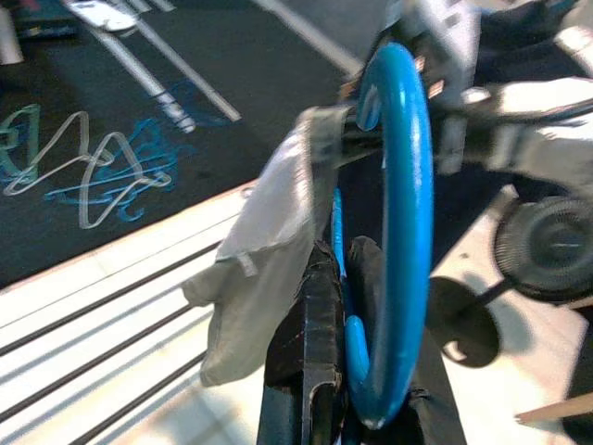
Estimate depth: the spot at (44, 277). (Unit: cm) Answer: ~84.4 centimetres
In three-dimensional space, how far apart are the spot at (44, 277) and the spot at (155, 352) (cm)? Answer: ~30.4 centimetres
Identify the one closer to the camera: the spot at (128, 59) or the spot at (573, 238). Answer: the spot at (573, 238)
Which has the larger depth value, the spot at (498, 404) or the spot at (366, 275)? Answer: the spot at (498, 404)
Estimate how far the spot at (128, 59) lies from the spot at (573, 238) in the physical scene. (Unit: cm) Answer: ~154.7 centimetres
What distance is the spot at (529, 224) from the camera at (cm)? Answer: ~93.0 centimetres
Compute the norm of the vector from the spot at (498, 404) to the spot at (366, 275). (Unit: cm) Answer: ~115.8 centimetres
How far into the scene is the spot at (155, 352), counting from the camera (cm)? Answer: ~81.6 centimetres
